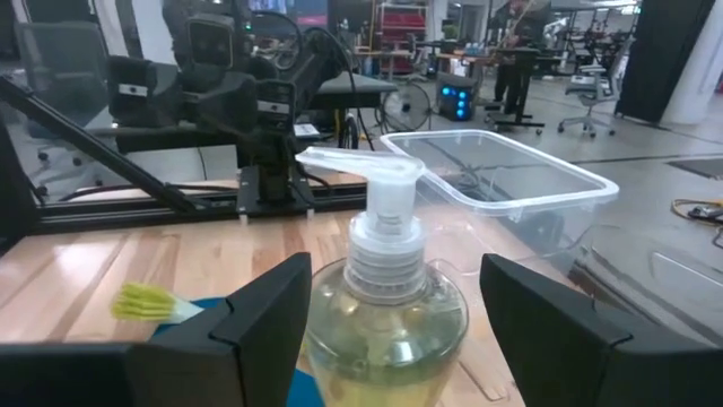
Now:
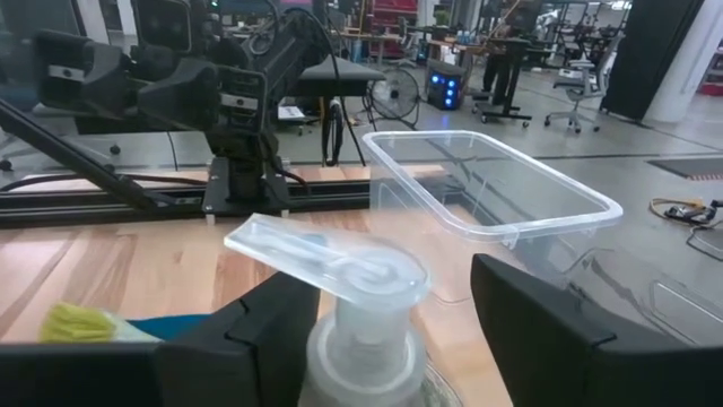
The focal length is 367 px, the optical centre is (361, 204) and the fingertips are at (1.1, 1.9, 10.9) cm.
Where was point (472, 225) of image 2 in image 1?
[481, 202]
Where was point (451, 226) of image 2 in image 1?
[462, 204]
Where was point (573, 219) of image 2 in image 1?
[572, 196]
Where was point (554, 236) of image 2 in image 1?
[555, 212]
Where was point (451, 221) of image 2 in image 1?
[461, 199]
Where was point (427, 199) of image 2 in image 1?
[440, 185]
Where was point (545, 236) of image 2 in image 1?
[547, 212]
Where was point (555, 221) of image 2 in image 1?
[555, 197]
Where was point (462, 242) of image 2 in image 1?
[473, 219]
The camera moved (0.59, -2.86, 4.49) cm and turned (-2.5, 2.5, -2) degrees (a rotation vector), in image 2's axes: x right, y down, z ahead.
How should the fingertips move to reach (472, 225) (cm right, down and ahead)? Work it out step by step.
In image 1: (481, 202)
Lens distortion: small
Without the rotation = (481, 202) rotated by (2.5, -2.5, 2) degrees = (464, 190)
Shift in y = 190 - 225 = -35 px
Pixels from centre = 190 - 204 = -14 px
Depth = (focal length · move down - pixels from centre · move ahead) / shift = (367 · (-2.86) - (-14) · 4.49) / (-35) = (-1049.62 - (-62.86)) / (-35) = -986.76 / (-35) = 28.2 cm
Right of the camera = (x - centre x) · depth / focal length = (472 - 361) · 28.2 / 367 = 8.5 cm
Down from the camera = (y - centre y) · depth / focal length = (225 - 204) · 28.2 / 367 = 1.6 cm
From the fingertips = (right, down, depth) - fingertips = (8.5, 1.6, 28.2) - (1.1, 1.9, 10.9) = (7.4, -0.3, 17.3) cm
If I closed now, would that point be between the fingertips? no
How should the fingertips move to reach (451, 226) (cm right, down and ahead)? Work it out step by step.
In image 1: (462, 204)
Lens distortion: small
Without the rotation = (462, 204) rotated by (2.5, -2.5, 2) degrees = (445, 191)
Shift in y = 191 - 226 = -35 px
Pixels from centre = 191 - 204 = -13 px
Depth = (focal length · move down - pixels from centre · move ahead) / shift = (367 · (-2.86) - (-13) · 4.49) / (-35) = (-1049.62 - (-58.37)) / (-35) = -991.25 / (-35) = 28.3 cm
Right of the camera = (x - centre x) · depth / focal length = (451 - 361) · 28.3 / 367 = 6.9 cm
Down from the camera = (y - centre y) · depth / focal length = (226 - 204) · 28.3 / 367 = 1.7 cm
From the fingertips = (right, down, depth) - fingertips = (6.9, 1.7, 28.3) - (1.1, 1.9, 10.9) = (5.8, -0.2, 17.4) cm
If I closed now, would that point be between the fingertips? no
